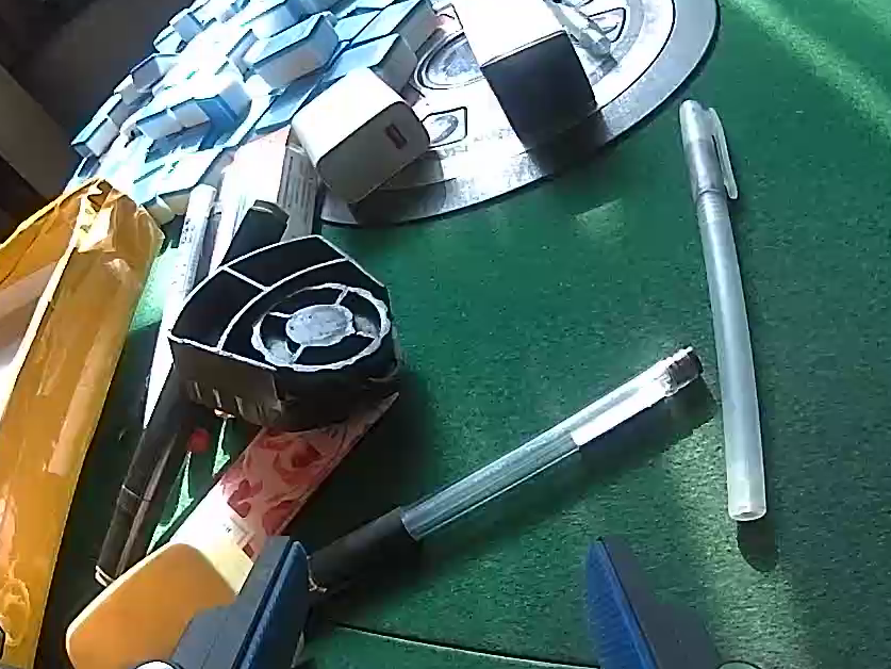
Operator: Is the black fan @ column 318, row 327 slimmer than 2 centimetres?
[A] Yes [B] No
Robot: B
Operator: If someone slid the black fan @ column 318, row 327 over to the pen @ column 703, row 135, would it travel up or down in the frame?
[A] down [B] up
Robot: B
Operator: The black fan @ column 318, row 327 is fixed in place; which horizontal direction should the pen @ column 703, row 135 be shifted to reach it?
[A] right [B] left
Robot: B
